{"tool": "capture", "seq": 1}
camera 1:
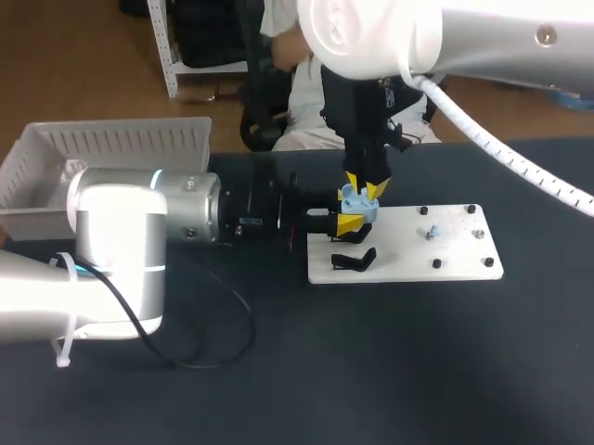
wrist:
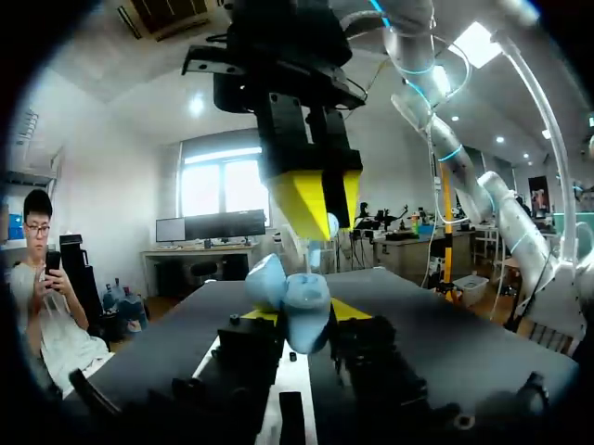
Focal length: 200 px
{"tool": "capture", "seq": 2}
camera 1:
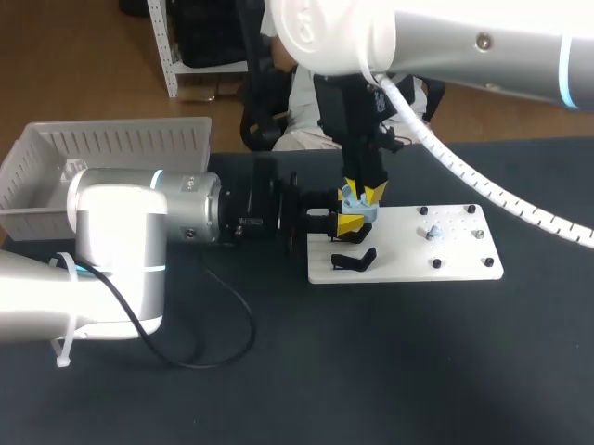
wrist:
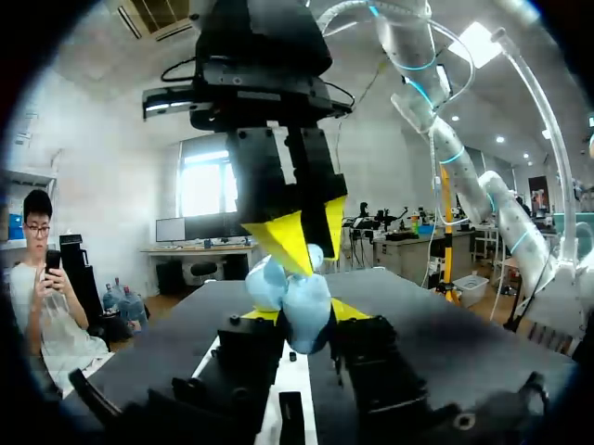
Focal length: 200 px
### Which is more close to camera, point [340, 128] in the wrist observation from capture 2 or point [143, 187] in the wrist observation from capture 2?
Going with point [143, 187] in the wrist observation from capture 2.

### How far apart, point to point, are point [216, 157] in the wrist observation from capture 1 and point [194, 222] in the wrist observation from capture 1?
approx 1.12 m

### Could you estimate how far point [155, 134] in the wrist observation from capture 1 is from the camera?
Approximately 2.15 m.

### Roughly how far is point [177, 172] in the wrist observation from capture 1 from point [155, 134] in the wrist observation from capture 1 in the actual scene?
Approximately 0.79 m.

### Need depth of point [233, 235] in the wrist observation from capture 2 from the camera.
The depth is 2.40 m.

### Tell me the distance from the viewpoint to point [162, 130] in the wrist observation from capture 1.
I'd say 2.11 m.

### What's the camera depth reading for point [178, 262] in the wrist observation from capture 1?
Roughly 2.46 m.

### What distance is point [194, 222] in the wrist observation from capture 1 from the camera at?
It's 2.35 m away.

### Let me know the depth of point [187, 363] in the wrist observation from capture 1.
Somewhere near 0.20 m.

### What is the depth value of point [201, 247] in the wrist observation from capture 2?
The camera is 2.13 m from point [201, 247] in the wrist observation from capture 2.

